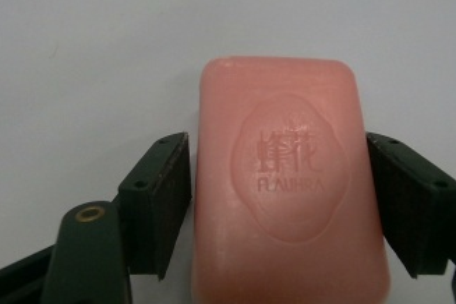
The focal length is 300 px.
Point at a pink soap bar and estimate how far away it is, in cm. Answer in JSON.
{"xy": [290, 247], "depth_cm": 7.3}
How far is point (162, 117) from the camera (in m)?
0.120
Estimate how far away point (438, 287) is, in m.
0.102
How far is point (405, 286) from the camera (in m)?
0.103
